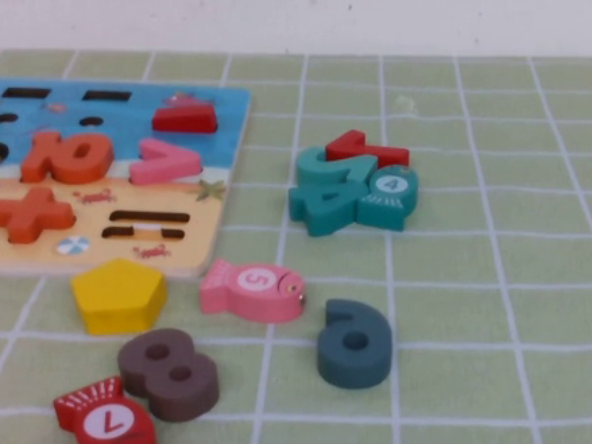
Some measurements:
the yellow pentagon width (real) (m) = 0.042
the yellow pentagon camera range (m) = 0.376
